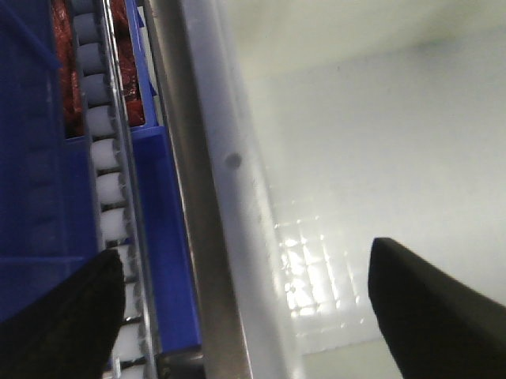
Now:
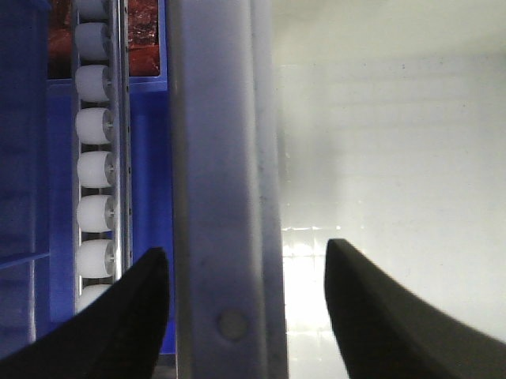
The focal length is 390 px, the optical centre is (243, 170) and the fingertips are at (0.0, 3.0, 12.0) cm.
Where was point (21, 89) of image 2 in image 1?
[44, 133]
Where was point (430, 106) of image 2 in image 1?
[367, 95]
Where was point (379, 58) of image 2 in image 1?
[320, 64]
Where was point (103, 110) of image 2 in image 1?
[111, 140]
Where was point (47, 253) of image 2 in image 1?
[80, 257]
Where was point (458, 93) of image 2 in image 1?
[383, 81]
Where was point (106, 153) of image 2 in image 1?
[117, 174]
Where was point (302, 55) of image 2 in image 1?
[262, 70]
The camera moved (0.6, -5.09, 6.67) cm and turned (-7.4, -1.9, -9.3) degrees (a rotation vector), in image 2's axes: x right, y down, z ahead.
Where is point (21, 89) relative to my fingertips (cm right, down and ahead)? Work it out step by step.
In image 1: (44, 133)
Lens distortion: small
Corrected for the turn = (44, 133) rotated by (7.4, 1.9, 9.3) degrees = (68, 51)
Disparity in x = 68 - 21 = 47 px
Pixels from centre = 68 - 243 = -175 px
Depth = (focal length * move right - pixels from centre * move ahead) / disparity = (390 * 0.6 - (-175) * 6.67) / 47 = (234 - (-1167.25)) / 47 = 1401.25 / 47 = 29.8 cm
Right of the camera ≈ -16.7 cm
Down from the camera ≈ -6.1 cm
From the fingertips = (right, down, depth) - fingertips = (-16.7, -6.1, 29.8) - (0.0, 3.0, 12.0) = (-16.7, -9.1, 17.8) cm
Between the fingers? no
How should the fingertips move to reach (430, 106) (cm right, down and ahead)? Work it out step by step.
In image 1: (367, 95)
Lens distortion: small
Corrected for the turn = (367, 95) rotated by (7.4, 1.9, 9.3) degrees = (401, 64)
Disparity in y = 64 - 106 = -42 px
Pixels from centre = 64 - 170 = -106 px
Depth = (focal length * move down - pixels from centre * move ahead) / disparity = (390 * (-5.09) - (-106) * 6.67) / (-42) = (-1985.1 - (-707.02)) / (-42) = -1278.08 / (-42) = 30.4 cm
Right of the camera ≈ 14.4 cm
Down from the camera ≈ -5.0 cm
From the fingertips = (right, down, depth) - fingertips = (14.4, -5.0, 30.4) - (0.0, 3.0, 12.0) = (14.4, -8.0, 18.4) cm
Between the fingers? no
